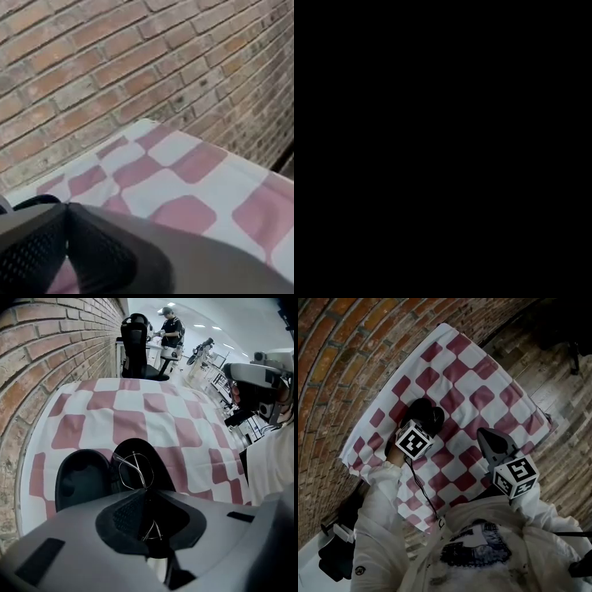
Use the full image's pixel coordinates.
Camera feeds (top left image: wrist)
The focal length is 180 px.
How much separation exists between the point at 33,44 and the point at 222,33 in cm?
61.0

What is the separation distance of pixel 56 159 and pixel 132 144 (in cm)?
21.2

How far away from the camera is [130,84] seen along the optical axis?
490 mm

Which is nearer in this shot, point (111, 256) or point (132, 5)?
point (111, 256)

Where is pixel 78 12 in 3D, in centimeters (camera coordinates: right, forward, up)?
(-14.6, 36.3, 33.4)

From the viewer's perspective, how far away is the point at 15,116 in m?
0.37

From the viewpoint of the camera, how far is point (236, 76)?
672 mm

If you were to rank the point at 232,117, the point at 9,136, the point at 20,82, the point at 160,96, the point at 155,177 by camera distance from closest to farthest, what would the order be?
the point at 155,177 < the point at 20,82 < the point at 9,136 < the point at 160,96 < the point at 232,117

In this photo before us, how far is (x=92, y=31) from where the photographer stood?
394 millimetres

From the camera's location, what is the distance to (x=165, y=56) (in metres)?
0.51

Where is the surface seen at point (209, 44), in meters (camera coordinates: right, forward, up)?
(0.222, 0.576, 0.318)

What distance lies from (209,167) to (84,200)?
214mm

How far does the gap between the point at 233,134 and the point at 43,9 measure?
772mm

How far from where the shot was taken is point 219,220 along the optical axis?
0.22 metres

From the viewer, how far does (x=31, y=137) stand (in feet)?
1.34

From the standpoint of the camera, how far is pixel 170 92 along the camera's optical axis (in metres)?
0.56

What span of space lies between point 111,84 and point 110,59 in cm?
6.8

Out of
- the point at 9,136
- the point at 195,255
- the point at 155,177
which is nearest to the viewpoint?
the point at 195,255

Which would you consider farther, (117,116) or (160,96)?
(160,96)

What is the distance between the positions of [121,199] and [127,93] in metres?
0.30

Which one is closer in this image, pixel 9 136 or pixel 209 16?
pixel 9 136

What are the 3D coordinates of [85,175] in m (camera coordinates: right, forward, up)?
(-0.128, 0.391, -0.064)

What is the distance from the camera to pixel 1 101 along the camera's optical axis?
342mm
